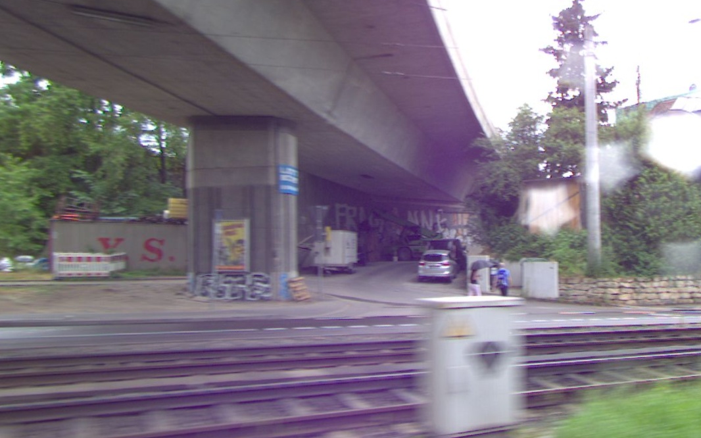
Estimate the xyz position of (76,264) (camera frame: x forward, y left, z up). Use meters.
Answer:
(31.96, 12.68, -2.06)

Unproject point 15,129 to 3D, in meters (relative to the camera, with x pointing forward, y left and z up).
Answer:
(46.32, 22.02, 5.60)

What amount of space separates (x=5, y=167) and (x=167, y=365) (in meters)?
31.6

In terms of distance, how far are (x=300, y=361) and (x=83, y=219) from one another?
28.0 meters

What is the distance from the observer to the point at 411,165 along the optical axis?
3970cm

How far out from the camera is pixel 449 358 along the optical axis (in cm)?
413

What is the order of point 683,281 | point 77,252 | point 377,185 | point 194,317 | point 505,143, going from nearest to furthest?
1. point 194,317
2. point 683,281
3. point 77,252
4. point 505,143
5. point 377,185

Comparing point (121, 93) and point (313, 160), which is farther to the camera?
point (313, 160)

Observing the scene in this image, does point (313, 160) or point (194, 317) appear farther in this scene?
point (313, 160)

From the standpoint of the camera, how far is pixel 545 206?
33.5m

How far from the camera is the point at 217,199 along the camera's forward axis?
24465mm

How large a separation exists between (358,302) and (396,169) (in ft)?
60.5

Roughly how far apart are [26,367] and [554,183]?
94.0 ft

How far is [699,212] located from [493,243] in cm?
1018

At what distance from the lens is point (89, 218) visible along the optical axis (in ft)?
112

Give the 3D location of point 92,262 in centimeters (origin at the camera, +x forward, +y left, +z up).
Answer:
(3222, 1206, -200)

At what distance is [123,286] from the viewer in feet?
84.8

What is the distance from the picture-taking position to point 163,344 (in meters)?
10.7

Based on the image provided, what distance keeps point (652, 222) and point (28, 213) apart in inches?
1337

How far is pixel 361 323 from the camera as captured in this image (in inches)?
605

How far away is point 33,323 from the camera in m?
15.6

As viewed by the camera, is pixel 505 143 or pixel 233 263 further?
pixel 505 143

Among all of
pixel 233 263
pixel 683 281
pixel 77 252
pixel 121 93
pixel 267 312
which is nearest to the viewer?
pixel 267 312
